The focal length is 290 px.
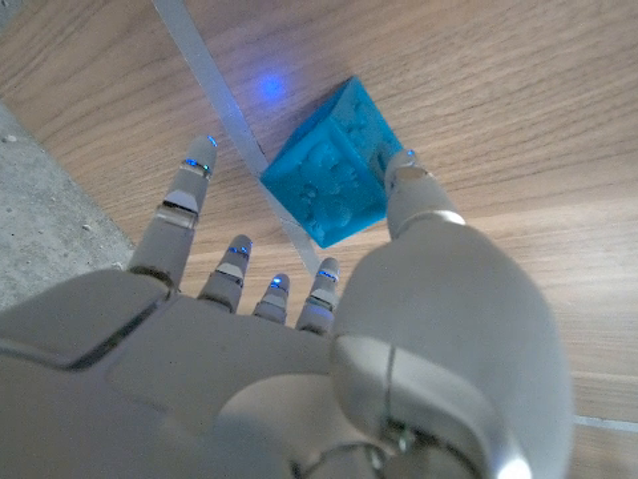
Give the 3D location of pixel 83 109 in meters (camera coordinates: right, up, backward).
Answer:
(-0.190, 0.096, -0.239)

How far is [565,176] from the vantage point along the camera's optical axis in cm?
16.1

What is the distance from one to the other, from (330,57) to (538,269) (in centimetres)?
18.7

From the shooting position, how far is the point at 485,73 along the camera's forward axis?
144mm

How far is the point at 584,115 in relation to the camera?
0.467 feet

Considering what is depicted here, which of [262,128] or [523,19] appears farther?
[262,128]

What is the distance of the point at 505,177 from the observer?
0.563 feet

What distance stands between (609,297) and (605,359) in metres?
0.074

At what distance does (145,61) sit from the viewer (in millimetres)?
195

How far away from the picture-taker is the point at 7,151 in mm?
266

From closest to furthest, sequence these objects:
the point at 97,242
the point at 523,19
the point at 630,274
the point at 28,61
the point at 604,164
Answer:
the point at 523,19 → the point at 604,164 → the point at 630,274 → the point at 28,61 → the point at 97,242

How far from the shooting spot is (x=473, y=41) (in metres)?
0.138

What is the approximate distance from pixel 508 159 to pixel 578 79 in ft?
0.135

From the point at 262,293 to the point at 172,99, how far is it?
7.79 inches

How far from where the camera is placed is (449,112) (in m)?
0.159

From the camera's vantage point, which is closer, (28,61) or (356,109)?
(356,109)

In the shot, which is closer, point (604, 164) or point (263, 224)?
point (604, 164)

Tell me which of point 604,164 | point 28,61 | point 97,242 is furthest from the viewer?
point 97,242

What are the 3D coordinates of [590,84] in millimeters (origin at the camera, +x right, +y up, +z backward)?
(122, 64, -135)

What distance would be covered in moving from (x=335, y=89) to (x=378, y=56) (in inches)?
1.10

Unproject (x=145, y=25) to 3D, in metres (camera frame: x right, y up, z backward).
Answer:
(-0.105, 0.119, -0.180)

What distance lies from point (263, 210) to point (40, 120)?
21.4 centimetres

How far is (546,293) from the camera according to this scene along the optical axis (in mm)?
214
